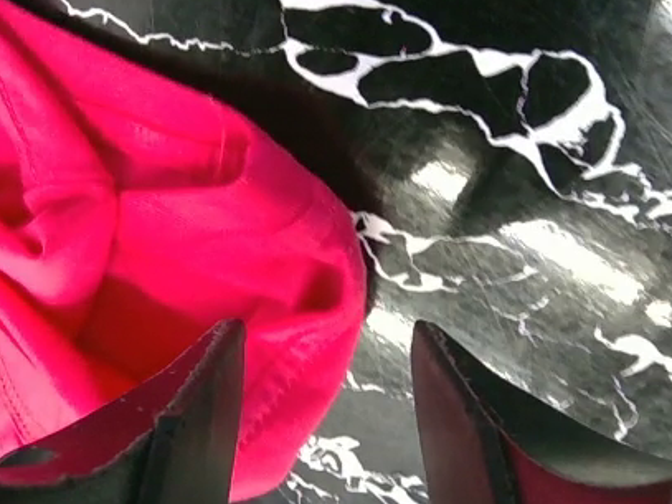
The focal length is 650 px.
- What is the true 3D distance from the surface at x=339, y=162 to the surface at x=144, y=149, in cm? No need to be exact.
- 5 centimeters
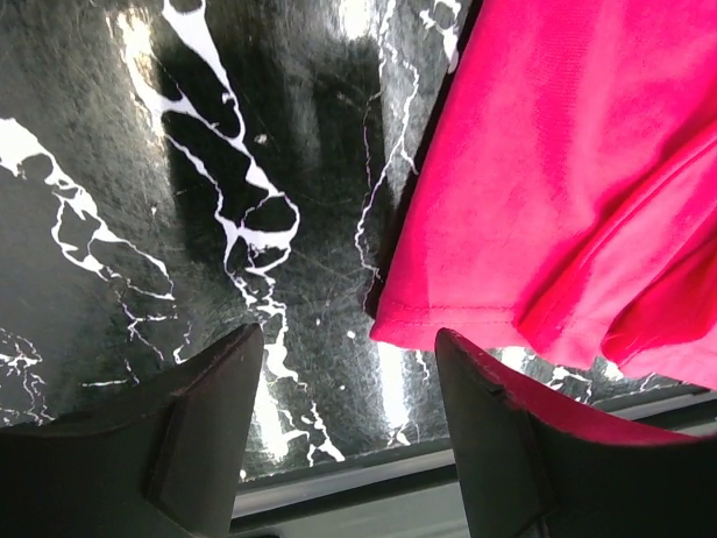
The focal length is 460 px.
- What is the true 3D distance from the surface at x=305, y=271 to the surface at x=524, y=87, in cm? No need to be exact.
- 9 centimeters
